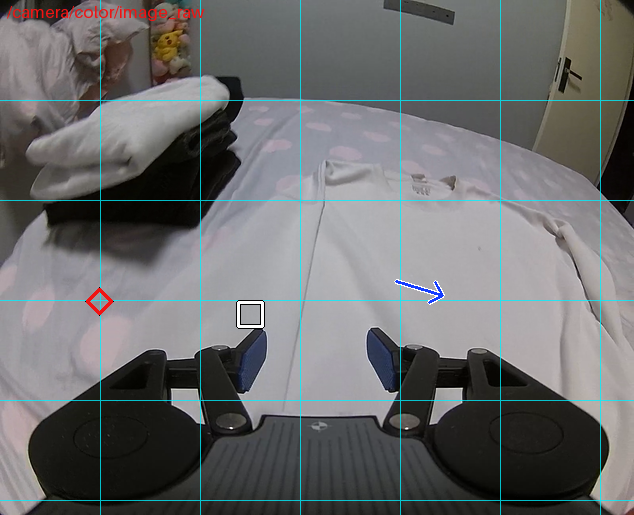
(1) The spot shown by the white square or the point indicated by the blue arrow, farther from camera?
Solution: point indicated by the blue arrow
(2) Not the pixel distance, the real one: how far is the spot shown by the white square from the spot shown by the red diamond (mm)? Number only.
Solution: 190
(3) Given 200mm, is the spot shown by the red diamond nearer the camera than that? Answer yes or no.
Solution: no
